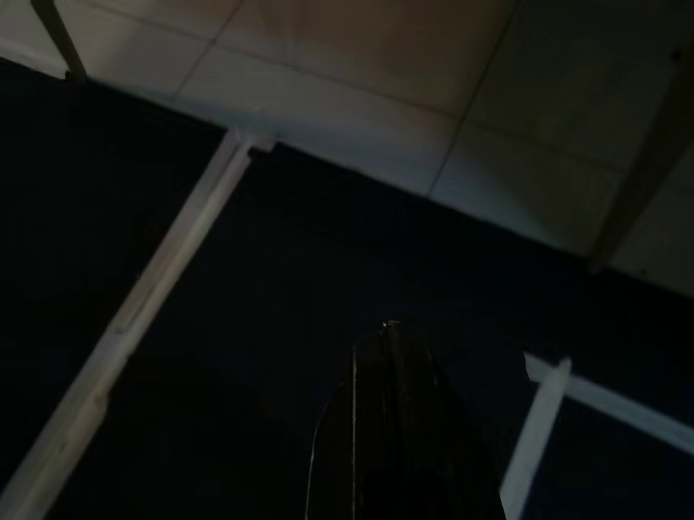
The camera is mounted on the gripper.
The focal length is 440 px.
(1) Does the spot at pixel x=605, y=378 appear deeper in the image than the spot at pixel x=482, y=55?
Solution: nope
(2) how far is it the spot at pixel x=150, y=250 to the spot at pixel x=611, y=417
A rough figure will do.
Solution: 70 cm
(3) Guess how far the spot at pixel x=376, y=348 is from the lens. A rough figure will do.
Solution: 9 cm
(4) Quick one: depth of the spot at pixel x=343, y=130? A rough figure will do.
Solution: 77 cm
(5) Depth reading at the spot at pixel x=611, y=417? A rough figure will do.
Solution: 54 cm
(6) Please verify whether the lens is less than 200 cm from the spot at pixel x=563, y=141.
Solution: yep
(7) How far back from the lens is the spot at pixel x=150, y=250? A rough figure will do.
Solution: 71 cm
